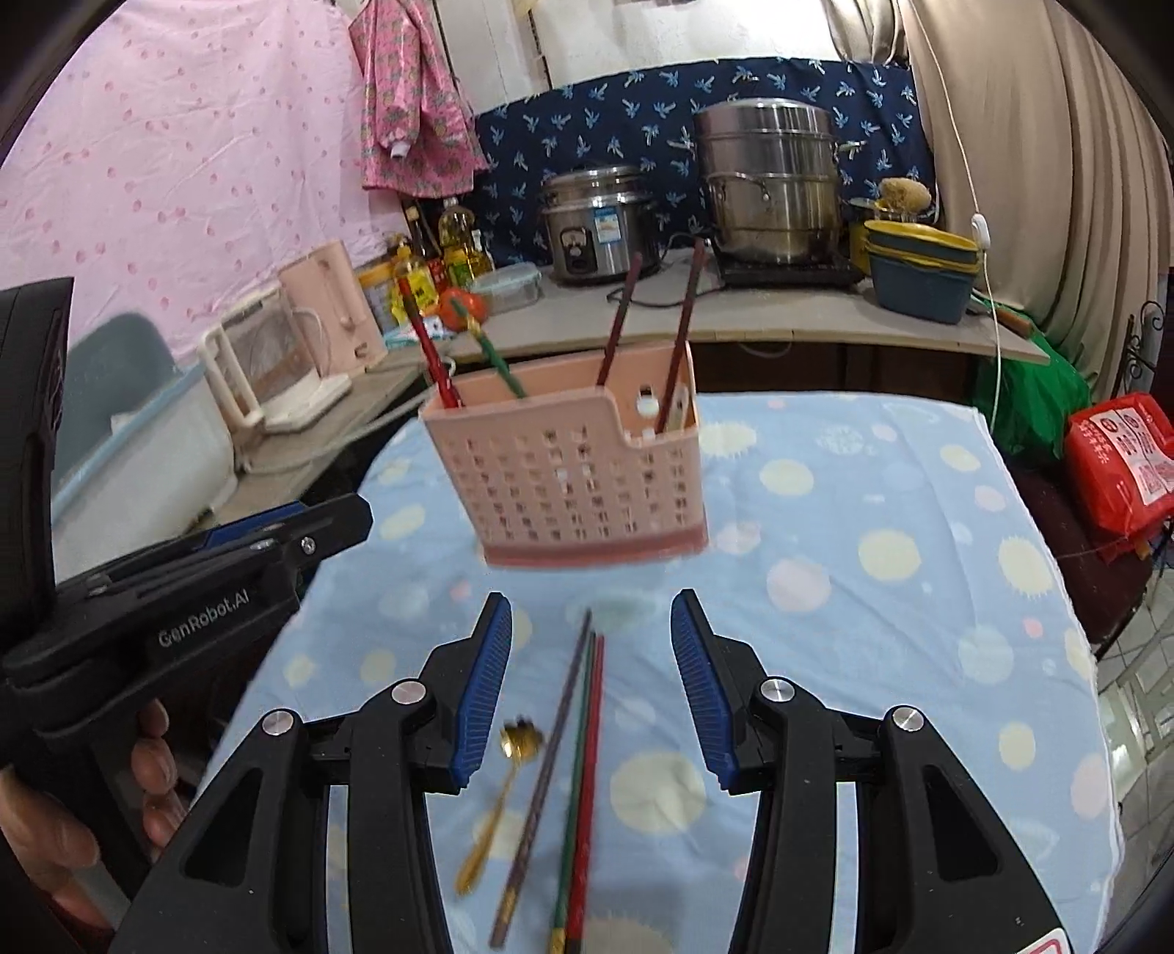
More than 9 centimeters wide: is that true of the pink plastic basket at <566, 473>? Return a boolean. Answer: true
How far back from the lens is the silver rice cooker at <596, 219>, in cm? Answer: approx. 79.5 centimeters
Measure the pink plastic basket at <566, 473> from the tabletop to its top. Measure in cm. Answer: approx. 14.2 centimeters
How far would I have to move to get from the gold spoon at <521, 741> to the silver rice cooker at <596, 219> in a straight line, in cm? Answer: approx. 89.2 centimeters
